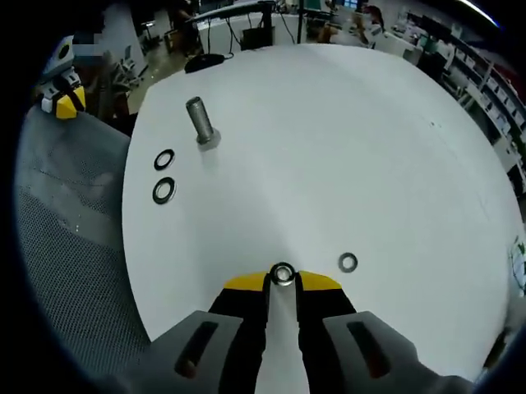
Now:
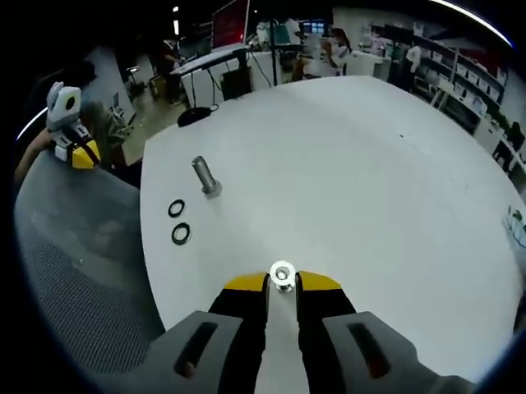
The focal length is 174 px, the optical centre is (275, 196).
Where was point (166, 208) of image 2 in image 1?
[152, 159]
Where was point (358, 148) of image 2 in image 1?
[386, 121]
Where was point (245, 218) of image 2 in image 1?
[242, 178]
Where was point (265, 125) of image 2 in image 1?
[283, 77]
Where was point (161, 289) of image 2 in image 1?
[135, 255]
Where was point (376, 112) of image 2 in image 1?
[406, 91]
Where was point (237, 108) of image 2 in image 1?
[254, 59]
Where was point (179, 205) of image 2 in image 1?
[167, 156]
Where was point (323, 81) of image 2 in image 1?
[351, 49]
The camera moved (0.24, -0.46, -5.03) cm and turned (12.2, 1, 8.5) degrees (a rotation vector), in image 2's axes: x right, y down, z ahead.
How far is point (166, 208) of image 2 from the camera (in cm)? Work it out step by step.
In image 1: (152, 159)
Lens distortion: too large to triangulate
Depth by eye ≈ 25.8 cm
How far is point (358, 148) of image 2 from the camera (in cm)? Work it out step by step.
In image 1: (386, 121)
Lens distortion: too large to triangulate
Depth by eye ≈ 31.4 cm
